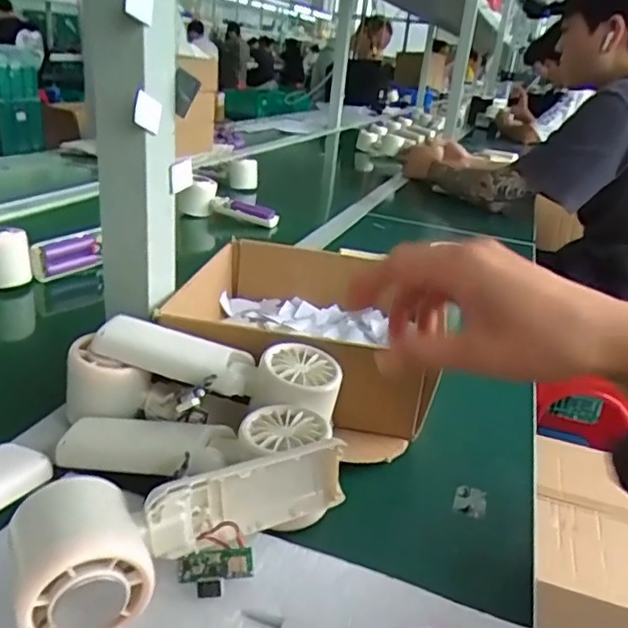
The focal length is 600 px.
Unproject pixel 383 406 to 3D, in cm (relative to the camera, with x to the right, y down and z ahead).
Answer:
(5.0, 6.7, 43.3)

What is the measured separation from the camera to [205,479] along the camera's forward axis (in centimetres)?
29.1

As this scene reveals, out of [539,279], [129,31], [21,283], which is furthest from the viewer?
[21,283]

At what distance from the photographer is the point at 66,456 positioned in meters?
0.363

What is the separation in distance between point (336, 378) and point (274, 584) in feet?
0.446

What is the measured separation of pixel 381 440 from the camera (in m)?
0.439

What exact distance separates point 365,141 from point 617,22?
0.799 metres

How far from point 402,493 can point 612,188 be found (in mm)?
1018

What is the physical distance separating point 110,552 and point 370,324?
14.10 inches

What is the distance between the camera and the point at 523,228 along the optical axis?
1.328 meters

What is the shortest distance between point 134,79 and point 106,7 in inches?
1.66

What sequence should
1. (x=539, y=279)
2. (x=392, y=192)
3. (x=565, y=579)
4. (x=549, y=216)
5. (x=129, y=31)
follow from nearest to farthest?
(x=539, y=279)
(x=129, y=31)
(x=565, y=579)
(x=549, y=216)
(x=392, y=192)

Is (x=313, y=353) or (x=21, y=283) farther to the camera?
(x=21, y=283)

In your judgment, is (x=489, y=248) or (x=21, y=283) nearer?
(x=489, y=248)

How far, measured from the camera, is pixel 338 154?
2.236m

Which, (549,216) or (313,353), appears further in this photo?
(549,216)

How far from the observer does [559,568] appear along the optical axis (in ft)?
2.910

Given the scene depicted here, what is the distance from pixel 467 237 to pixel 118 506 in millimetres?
961

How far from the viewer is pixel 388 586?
314 millimetres

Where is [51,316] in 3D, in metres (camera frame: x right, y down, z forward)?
(-0.301, 0.003, 0.688)

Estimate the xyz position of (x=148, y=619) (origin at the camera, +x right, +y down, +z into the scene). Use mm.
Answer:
(-76, 140, 274)

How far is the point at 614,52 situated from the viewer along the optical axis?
1205 millimetres

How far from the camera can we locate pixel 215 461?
1.152 feet
